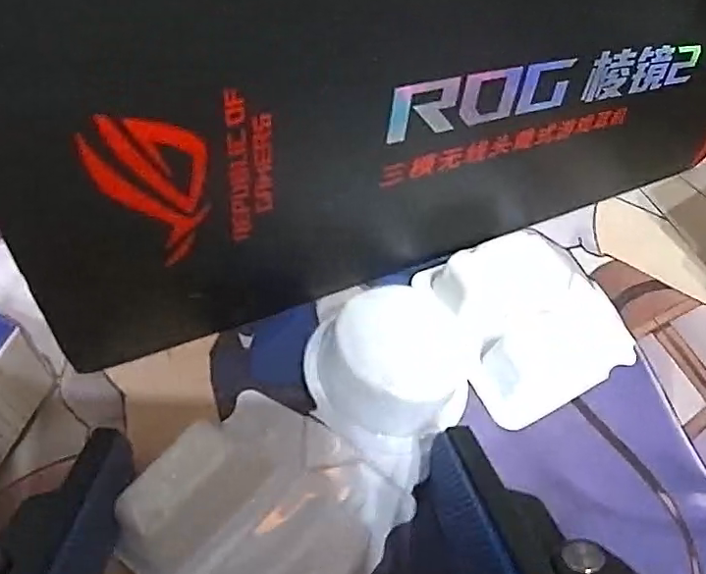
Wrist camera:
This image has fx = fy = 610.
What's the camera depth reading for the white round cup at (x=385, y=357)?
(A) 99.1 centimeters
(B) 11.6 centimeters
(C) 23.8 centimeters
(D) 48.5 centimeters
(B)
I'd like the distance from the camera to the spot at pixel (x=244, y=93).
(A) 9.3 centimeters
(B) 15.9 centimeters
(A)
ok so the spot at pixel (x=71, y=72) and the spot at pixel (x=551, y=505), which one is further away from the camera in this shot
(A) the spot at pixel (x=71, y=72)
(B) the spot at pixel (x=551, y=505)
(B)
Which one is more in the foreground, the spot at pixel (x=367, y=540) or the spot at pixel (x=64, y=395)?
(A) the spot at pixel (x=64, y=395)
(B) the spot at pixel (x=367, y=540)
(B)
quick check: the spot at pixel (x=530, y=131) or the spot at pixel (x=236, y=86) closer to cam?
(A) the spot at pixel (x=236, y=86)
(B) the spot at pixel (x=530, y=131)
(A)
